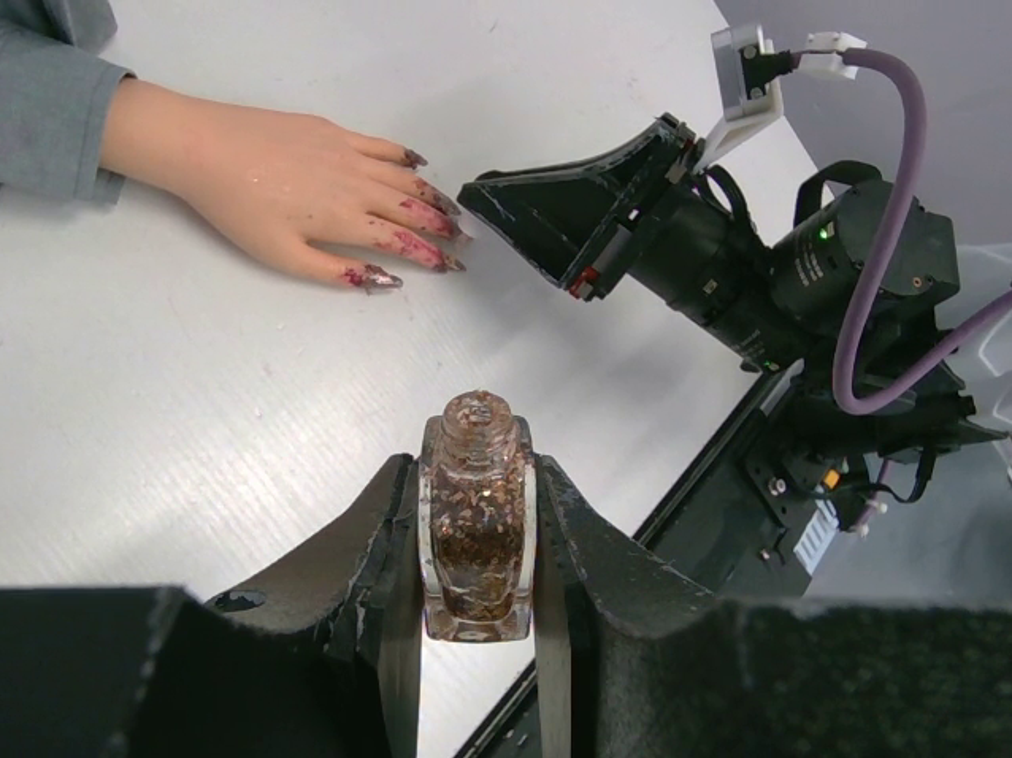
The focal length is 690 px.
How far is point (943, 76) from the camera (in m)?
0.61
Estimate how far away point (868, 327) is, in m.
0.35
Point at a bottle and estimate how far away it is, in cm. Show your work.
Position in the image: (476, 460)
Opposite edges: (476, 390), (476, 641)
Size in the image = 641 - 390 = 251 px
True size ~ 4.7 cm
Distance = focal length * true size / size in the image = 690 * 4.7 / 251 = 12.9 cm
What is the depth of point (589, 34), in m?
0.56
